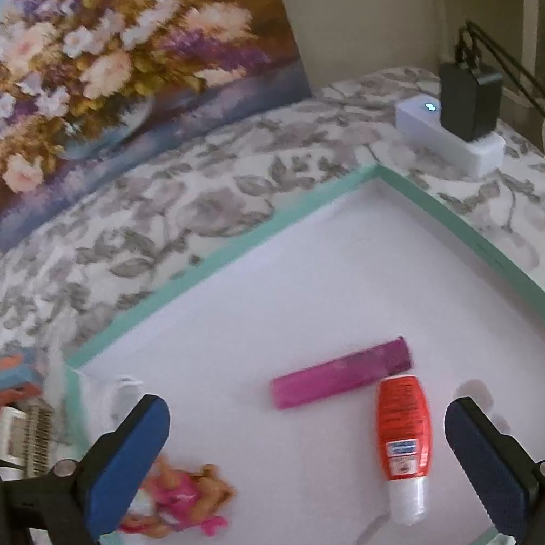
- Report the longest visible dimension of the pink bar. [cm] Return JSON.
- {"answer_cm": 8.1}
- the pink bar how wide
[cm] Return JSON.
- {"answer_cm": 1.9}
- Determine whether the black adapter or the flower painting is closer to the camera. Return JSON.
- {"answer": "black adapter"}
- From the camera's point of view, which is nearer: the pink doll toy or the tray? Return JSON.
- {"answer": "pink doll toy"}
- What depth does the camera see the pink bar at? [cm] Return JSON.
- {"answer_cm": 17.8}
